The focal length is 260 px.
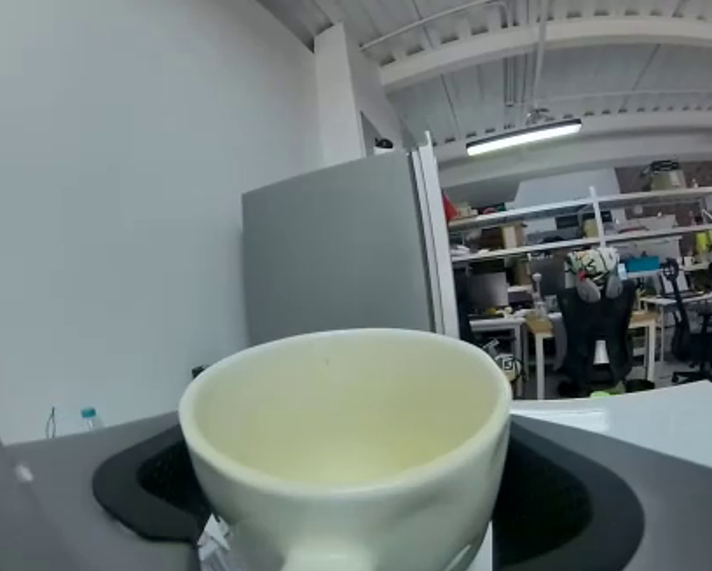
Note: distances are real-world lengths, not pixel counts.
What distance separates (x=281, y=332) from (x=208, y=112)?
0.789 meters

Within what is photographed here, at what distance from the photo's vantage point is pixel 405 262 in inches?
22.62

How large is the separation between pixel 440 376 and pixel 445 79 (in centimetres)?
276.9

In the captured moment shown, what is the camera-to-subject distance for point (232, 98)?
2.777 ft

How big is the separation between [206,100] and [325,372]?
106.1cm

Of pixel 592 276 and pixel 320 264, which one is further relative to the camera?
pixel 592 276

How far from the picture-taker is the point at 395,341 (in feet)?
0.356

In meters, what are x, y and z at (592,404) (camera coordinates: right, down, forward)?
(0.251, 0.124, 0.210)

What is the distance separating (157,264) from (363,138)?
116.8cm

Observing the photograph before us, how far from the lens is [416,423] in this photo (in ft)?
0.342

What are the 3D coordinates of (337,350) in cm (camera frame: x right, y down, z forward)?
(-0.8, 2.8, 11.1)

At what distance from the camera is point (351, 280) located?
24.19 inches

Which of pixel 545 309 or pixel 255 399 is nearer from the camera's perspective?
pixel 255 399

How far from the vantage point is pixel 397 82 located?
180.6cm

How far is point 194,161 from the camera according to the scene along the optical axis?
70.3 centimetres

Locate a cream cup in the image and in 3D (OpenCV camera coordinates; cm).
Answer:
(344, 446), at (-0.5, 7.4, 11.0)

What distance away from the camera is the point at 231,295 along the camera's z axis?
0.775 m

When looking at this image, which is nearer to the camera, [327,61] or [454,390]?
[454,390]
